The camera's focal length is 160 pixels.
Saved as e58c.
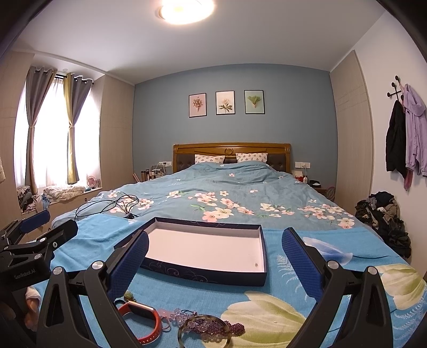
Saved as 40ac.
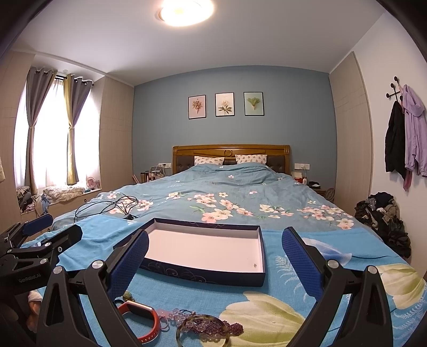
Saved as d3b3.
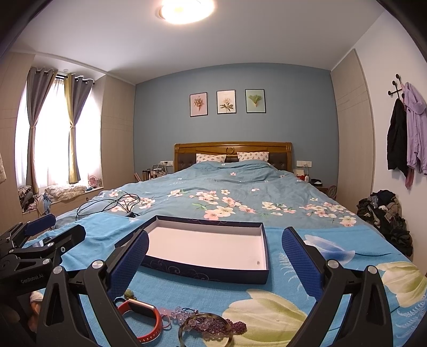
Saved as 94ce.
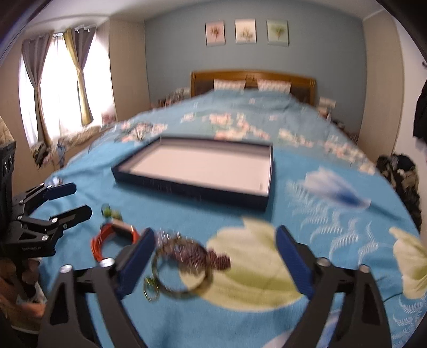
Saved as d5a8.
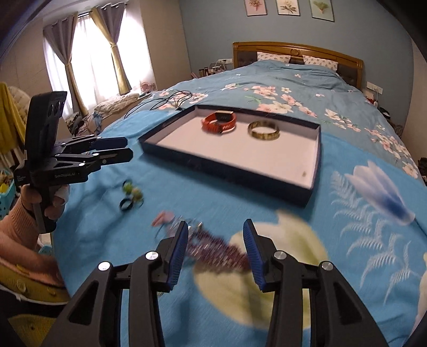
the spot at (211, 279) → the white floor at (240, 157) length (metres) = 0.2
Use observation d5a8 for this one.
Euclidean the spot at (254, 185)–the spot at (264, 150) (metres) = 0.1
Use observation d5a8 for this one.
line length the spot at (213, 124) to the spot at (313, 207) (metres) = 0.2
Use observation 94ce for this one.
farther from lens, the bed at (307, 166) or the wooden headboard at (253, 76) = wooden headboard
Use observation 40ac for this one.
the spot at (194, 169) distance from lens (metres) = 2.2
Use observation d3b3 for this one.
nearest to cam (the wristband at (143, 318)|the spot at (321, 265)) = spot at (321, 265)
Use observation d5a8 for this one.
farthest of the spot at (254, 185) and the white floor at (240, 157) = white floor at (240, 157)
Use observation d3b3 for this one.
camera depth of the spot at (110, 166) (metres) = 2.3
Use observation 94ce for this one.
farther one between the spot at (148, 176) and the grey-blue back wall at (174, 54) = grey-blue back wall at (174, 54)
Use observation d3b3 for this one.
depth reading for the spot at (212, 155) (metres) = 2.4
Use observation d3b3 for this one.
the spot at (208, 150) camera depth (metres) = 2.4
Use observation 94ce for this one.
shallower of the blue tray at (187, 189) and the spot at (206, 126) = blue tray at (187, 189)
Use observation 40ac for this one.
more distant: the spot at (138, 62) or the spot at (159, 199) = spot at (138, 62)
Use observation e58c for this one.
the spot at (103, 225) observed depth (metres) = 0.4
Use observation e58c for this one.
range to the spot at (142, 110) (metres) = 2.7
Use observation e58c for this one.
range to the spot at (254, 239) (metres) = 0.4
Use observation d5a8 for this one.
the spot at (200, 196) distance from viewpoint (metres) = 0.2
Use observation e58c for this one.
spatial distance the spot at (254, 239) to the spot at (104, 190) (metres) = 2.6
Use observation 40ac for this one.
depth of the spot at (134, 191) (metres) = 1.3
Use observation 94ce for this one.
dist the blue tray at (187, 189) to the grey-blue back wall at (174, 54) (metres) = 2.9
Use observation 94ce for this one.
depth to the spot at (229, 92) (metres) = 1.8
